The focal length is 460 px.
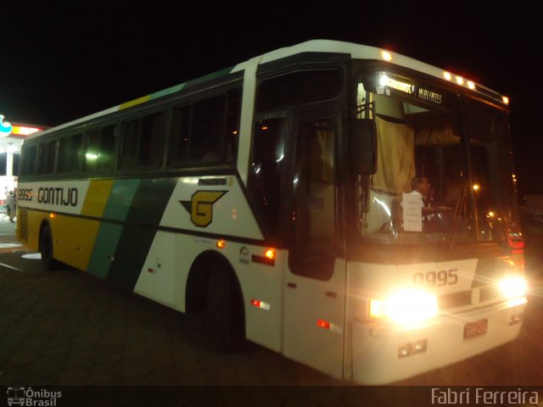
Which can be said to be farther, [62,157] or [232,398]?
[62,157]

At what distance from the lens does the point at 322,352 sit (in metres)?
3.98

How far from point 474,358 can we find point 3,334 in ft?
19.5

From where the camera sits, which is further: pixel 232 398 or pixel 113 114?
pixel 113 114

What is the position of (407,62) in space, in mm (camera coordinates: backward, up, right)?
(-4266, 1321, 1273)

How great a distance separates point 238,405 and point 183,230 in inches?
98.9

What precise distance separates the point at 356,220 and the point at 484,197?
184cm

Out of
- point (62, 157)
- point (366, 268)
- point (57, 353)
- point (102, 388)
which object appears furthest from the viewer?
point (62, 157)

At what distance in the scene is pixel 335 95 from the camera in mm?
4004

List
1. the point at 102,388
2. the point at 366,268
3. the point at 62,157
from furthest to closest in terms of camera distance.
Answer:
the point at 62,157 → the point at 102,388 → the point at 366,268

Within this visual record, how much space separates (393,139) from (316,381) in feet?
8.54

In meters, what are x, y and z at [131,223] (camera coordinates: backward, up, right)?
(-7.16, -0.31, -2.20)

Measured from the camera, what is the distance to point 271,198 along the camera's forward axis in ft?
14.9

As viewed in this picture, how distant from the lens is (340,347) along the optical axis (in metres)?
3.83

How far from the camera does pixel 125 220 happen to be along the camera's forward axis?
731 centimetres

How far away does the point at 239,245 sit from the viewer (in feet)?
16.3

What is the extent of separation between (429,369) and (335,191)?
1769mm

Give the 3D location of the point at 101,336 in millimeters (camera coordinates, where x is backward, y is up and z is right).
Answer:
(-6031, -1756, -2249)

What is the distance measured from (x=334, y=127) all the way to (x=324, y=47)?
2.70ft

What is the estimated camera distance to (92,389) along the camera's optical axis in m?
4.40

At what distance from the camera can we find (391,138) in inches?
184

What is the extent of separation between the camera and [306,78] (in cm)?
432
